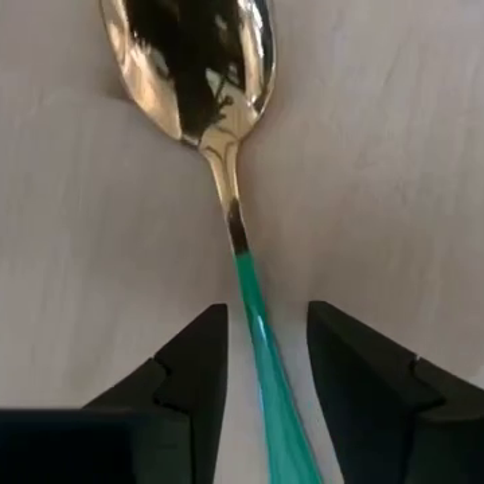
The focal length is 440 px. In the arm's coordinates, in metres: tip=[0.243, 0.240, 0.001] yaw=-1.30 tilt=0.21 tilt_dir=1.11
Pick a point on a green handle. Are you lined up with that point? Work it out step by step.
Green handle: at (249, 291)
Spot straight below the gripper: (265, 316)
Gap right in the picture ≈ -0.003 m
Gap up in the picture ≈ 0.006 m
Picture right, in the arm's axes = (cos(yaw), sin(yaw)) = (cos(-1.30), sin(-1.30)) = (0.267, -0.964)
Picture up, in the arm's axes = (-sin(yaw), cos(yaw)) = (0.964, 0.267)
Move = gap right × picture right + gap up × picture up = -0.003 × (0.267, -0.964) + 0.006 × (0.964, 0.267) = (0.005, 0.004) m
Goal = tip + move = (0.243, 0.240) + (0.005, 0.004) = (0.248, 0.244) m
Distance to move = √(0.005² + 0.004²) = 0.006 m
Lined up (within 0.02 m)? 0.006 < 0.02, so yes
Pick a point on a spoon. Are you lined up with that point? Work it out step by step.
Spoon: at (194, 67)
Spot straight below the gripper: (265, 316)
Gap right in the picture ≈ -0.016 m
Gap up in the picture ≈ 0.058 m
Picture right, in the arm's axes = (cos(yaw), sin(yaw)) = (cos(-1.30), sin(-1.30)) = (0.267, -0.964)
Picture up, in the arm's axes = (-sin(yaw), cos(yaw)) = (0.964, 0.267)
Move = gap right × picture right + gap up × picture up = -0.016 × (0.267, -0.964) + 0.058 × (0.964, 0.267) = (0.052, 0.031) m
Goal = tip + move = (0.243, 0.240) + (0.052, 0.031) = (0.295, 0.271) m
Distance to move = √(0.052² + 0.031²) = 0.061 m
Lined up (within 0.02 m)? 0.061 ≥ 0.02, so no
